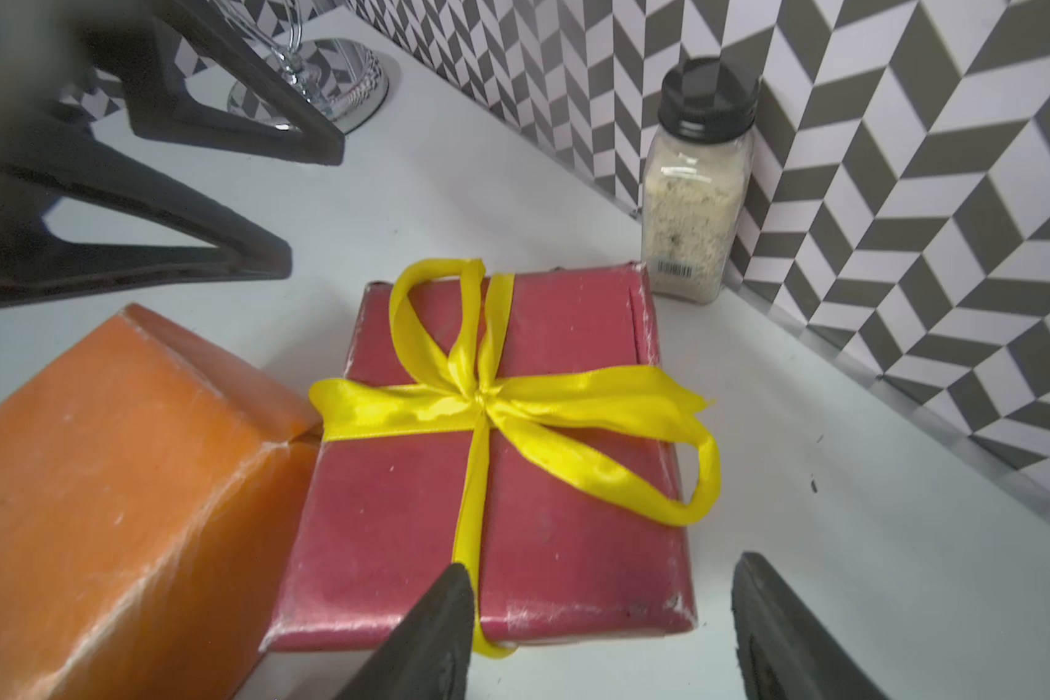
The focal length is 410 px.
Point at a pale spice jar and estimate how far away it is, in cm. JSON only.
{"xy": [701, 150], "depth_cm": 21.1}
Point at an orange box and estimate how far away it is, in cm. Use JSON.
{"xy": [134, 475], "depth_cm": 15.7}
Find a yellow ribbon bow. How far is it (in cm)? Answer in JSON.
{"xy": [631, 400], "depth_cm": 15.9}
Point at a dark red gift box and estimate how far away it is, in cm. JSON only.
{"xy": [396, 487], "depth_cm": 14.7}
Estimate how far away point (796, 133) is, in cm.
21.7
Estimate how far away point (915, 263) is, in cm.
21.2
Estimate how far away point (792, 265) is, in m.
0.261
